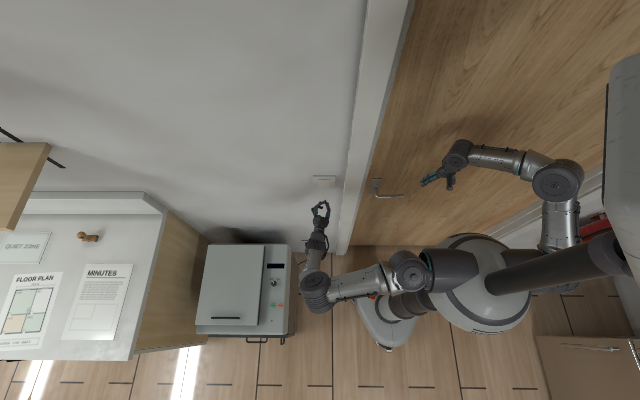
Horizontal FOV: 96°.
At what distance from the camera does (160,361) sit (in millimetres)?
1891

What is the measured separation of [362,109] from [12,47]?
0.746m

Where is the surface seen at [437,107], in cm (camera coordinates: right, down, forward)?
(33.1, -26.0, 80.9)

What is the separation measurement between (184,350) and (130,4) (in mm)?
2031

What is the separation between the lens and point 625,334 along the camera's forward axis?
6.246ft

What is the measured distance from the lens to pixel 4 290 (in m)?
1.213

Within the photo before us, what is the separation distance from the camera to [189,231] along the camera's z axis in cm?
159.5

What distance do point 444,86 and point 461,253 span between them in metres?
0.425

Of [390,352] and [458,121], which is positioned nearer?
[458,121]

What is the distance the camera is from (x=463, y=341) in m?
1.905

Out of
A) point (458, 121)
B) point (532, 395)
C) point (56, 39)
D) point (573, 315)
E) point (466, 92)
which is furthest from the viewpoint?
point (573, 315)

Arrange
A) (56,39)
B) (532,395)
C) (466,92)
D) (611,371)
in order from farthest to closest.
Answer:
(532,395) > (611,371) > (466,92) > (56,39)

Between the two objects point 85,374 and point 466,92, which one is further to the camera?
point 85,374

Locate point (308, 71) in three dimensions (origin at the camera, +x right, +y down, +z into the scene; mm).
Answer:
(-25, -283, 632)

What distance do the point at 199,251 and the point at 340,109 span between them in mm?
1362

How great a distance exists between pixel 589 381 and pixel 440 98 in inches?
69.47

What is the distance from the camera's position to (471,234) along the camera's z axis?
764 millimetres

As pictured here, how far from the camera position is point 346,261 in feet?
6.999

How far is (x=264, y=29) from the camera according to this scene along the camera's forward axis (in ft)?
1.784

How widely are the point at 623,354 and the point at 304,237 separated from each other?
1.636 metres

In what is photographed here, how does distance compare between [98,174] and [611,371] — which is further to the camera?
[611,371]

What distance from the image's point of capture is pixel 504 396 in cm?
177.8

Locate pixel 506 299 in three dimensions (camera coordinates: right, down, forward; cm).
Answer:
(42.7, 22.8, 65.7)
